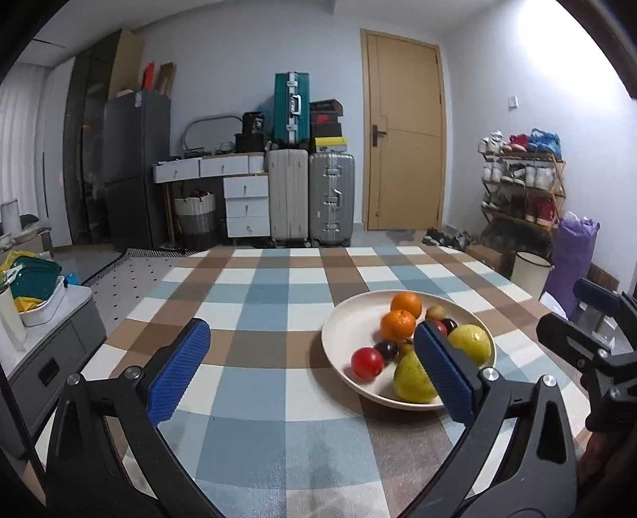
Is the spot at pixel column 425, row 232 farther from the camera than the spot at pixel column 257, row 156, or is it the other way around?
the spot at pixel column 425, row 232
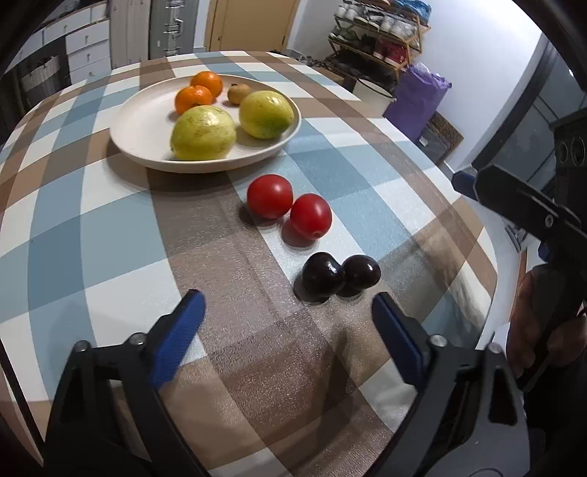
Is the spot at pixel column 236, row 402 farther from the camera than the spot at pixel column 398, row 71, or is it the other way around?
the spot at pixel column 398, row 71
